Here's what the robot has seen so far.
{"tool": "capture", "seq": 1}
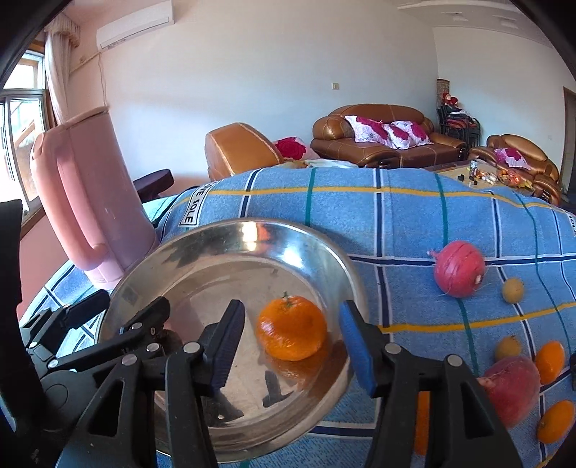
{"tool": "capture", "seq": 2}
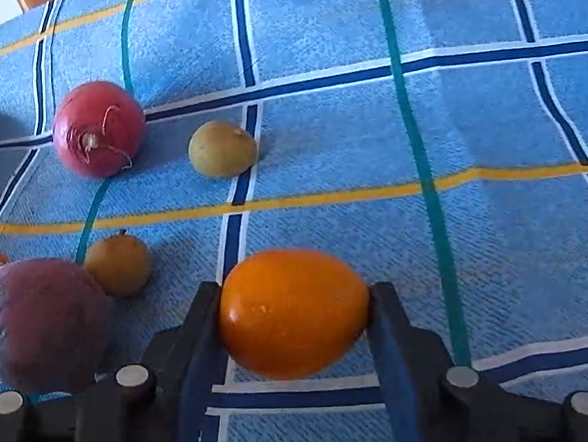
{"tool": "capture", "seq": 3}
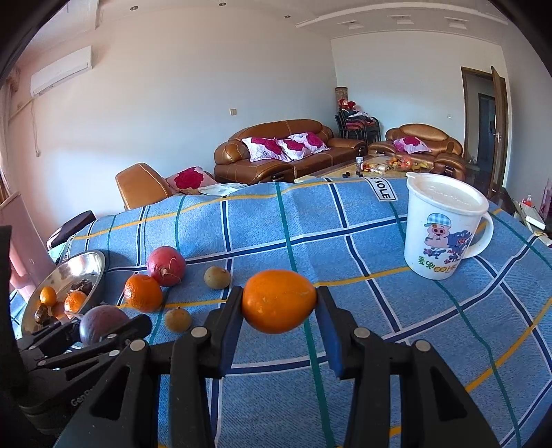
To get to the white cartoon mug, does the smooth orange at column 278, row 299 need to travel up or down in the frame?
up
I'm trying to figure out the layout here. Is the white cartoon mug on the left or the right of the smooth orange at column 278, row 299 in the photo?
right
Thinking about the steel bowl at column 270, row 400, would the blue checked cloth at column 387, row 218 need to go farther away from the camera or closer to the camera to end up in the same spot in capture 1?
closer
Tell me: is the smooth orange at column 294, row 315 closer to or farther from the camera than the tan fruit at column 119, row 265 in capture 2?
closer
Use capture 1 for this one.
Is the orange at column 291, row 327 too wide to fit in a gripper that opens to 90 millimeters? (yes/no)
no
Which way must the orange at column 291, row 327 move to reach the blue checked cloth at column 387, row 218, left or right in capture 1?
right
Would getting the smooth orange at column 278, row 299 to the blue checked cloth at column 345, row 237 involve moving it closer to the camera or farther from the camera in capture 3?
farther
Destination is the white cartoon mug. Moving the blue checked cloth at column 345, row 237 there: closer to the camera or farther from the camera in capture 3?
closer
